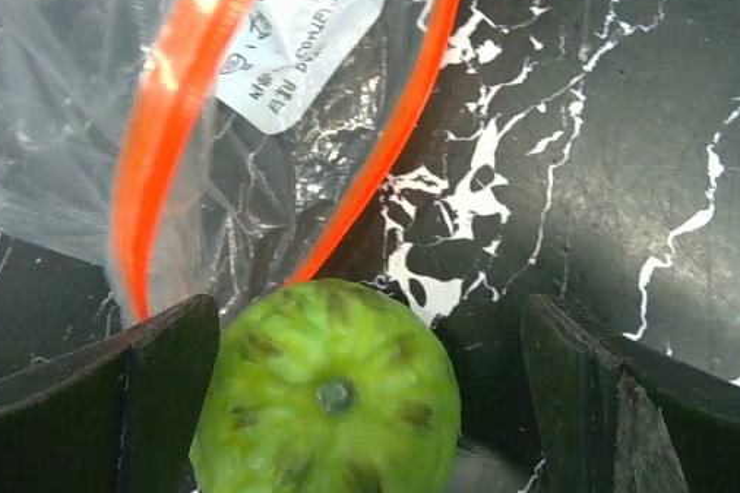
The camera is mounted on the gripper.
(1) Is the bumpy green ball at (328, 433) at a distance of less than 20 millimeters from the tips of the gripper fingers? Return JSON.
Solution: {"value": false}
